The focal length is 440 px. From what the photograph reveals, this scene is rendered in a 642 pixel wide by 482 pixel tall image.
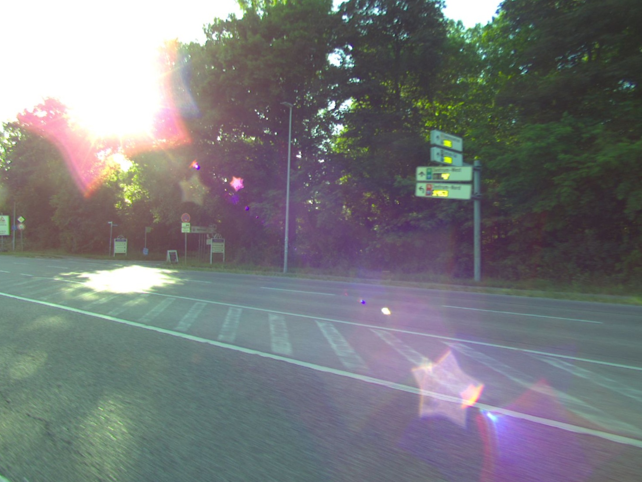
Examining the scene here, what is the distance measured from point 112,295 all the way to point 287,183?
1383 cm

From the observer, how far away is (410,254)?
2092 centimetres

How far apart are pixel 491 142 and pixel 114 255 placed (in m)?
32.2

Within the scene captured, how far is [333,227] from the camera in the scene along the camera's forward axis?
21.6 metres

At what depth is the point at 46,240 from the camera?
4770 centimetres

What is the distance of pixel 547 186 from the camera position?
1683 centimetres

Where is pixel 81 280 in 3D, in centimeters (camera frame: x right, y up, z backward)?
(-953, -155, -1665)

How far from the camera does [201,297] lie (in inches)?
458

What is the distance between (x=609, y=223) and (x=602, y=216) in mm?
720

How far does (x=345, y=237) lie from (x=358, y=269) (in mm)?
2308

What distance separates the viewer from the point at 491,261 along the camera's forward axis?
748 inches

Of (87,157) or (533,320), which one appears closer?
(533,320)

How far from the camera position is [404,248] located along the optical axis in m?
21.2

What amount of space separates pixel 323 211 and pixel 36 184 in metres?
40.8

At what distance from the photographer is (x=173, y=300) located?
10976 millimetres

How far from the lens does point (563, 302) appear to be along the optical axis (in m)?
11.3

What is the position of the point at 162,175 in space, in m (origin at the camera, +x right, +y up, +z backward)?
(-9.49, 3.81, -25.33)

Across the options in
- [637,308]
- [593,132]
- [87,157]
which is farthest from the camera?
[87,157]

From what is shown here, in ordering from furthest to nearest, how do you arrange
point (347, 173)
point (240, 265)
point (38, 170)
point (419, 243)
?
1. point (38, 170)
2. point (240, 265)
3. point (347, 173)
4. point (419, 243)

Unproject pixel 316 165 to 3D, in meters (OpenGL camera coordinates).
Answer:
(-0.26, 3.58, -21.44)

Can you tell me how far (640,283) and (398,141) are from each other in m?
10.6

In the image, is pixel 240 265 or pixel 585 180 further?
pixel 240 265

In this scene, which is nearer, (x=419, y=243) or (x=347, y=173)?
(x=419, y=243)
